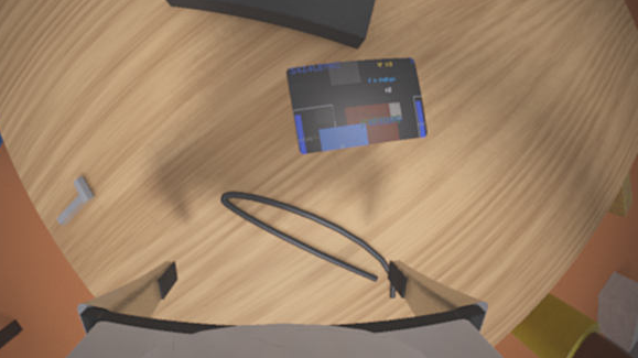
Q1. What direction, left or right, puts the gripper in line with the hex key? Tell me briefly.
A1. Left.

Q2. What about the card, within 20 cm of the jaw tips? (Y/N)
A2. Y.

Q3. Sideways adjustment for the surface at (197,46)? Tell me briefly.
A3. About 5.4 cm to the left.

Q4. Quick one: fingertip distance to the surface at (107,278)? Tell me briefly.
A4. 14.4 cm in a straight line.

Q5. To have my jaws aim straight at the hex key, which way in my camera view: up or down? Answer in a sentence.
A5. I'd say up.

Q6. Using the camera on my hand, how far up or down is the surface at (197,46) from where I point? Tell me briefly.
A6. 12.6 cm up in the wrist view.

